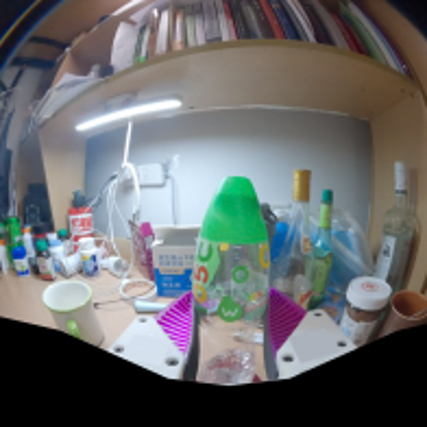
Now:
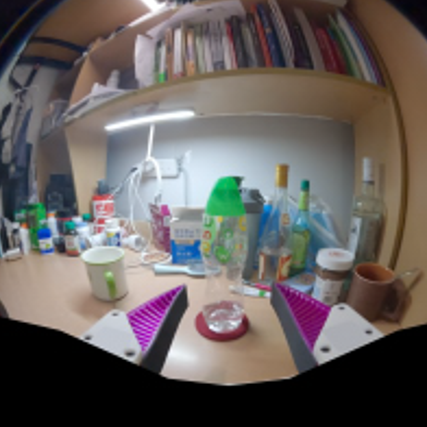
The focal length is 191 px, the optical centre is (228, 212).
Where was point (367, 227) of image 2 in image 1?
[401, 248]
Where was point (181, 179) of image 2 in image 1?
[169, 189]
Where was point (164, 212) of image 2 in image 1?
[146, 232]
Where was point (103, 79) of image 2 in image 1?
[84, 76]
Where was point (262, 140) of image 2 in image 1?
[264, 141]
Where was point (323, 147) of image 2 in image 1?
[334, 148]
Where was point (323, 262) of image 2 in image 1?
[357, 300]
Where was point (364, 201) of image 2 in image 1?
[398, 216]
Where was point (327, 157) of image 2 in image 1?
[340, 161]
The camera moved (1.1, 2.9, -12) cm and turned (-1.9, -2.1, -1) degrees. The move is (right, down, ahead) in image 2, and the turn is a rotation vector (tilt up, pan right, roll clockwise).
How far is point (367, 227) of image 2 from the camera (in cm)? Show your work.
Match in image 1: (401, 248)
Lens distortion: too large to triangulate
Depth by eye ≈ 33.5 cm
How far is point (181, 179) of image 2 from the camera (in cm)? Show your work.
Match in image 1: (169, 189)
Lens distortion: small
Without the rotation = (169, 189) rotated by (1.9, 2.1, 1) degrees = (177, 182)
Shift in x = 177 - 181 = -4 px, too small to triangulate
Depth by eye ≈ 76.4 cm
